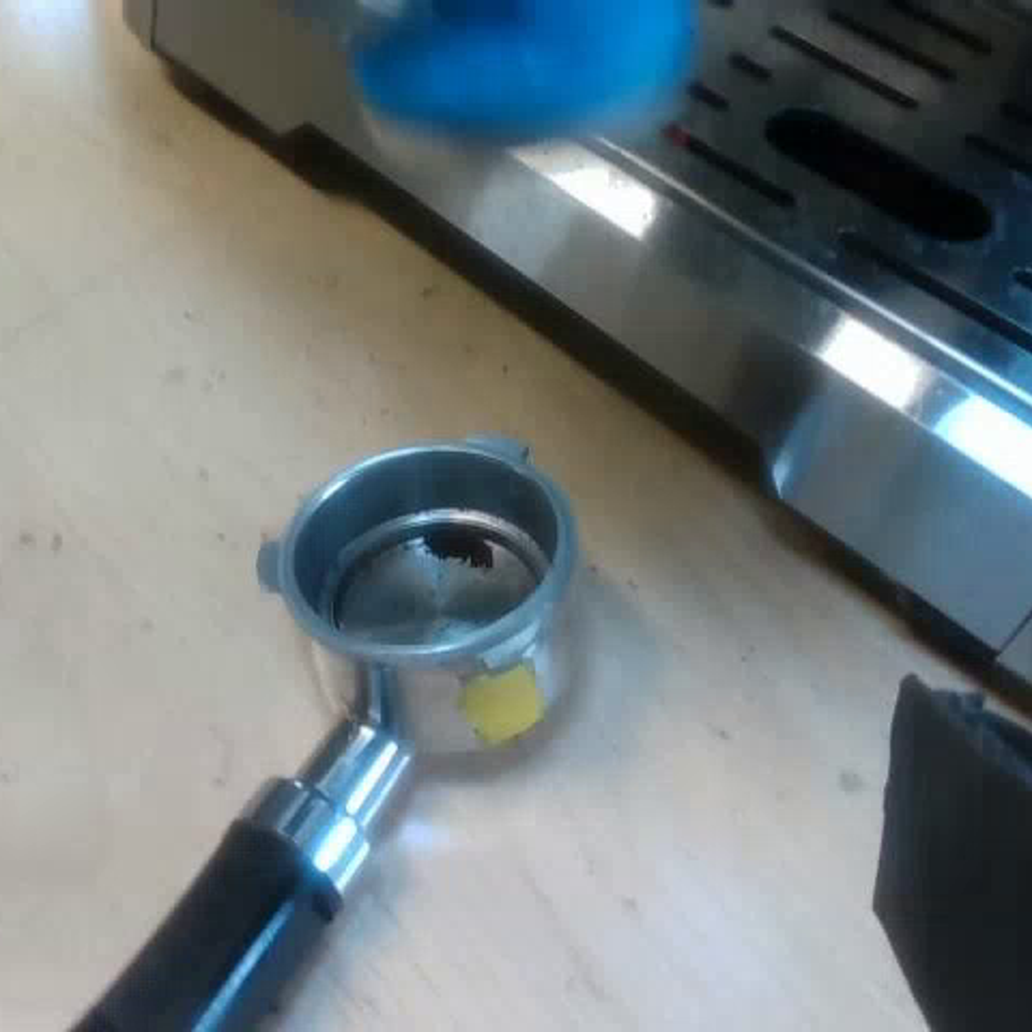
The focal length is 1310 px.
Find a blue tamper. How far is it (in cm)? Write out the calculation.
Pixel: (527, 65)
Endpoints: (353, 72), (689, 72)
Size in the image = 689 - 353 = 336 px
True size ≈ 4.9 cm
Distance = focal length * true size / size in the image = 1310 * 4.9 / 336 = 19.1 cm
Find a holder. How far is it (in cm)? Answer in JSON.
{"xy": [431, 570], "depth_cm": 28.3}
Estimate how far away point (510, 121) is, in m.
0.185
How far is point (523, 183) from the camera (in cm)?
30.3
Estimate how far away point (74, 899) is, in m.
0.252
